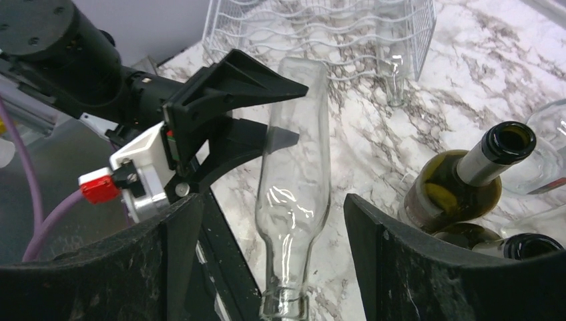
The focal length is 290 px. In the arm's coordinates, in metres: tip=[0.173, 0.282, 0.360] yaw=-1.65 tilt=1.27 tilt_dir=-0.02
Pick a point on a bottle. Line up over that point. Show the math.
Bottle: pixel (454, 192)
Where the gripper would land: (291, 217)
Offset right in the picture ≈ 0.138 m
Offset up in the picture ≈ 0.036 m
Picture right, in the arm's axes = (cos(yaw), sin(yaw)) = (cos(-1.65), sin(-1.65)) = (-0.079, -0.997)
Picture up, in the arm's axes = (-sin(yaw), cos(yaw)) = (0.997, -0.079)
Move = offset right × picture right + offset up × picture up = 0.138 × (-0.079, -0.997) + 0.036 × (0.997, -0.079) = (0.025, -0.140) m
Target = tip + move = (0.173, 0.282) + (0.025, -0.140) = (0.198, 0.142) m
Length of the move = √(0.025² + (-0.140)²) = 0.142 m
Lined up already (within 0.02 m)? 0.142 ≥ 0.02, so no
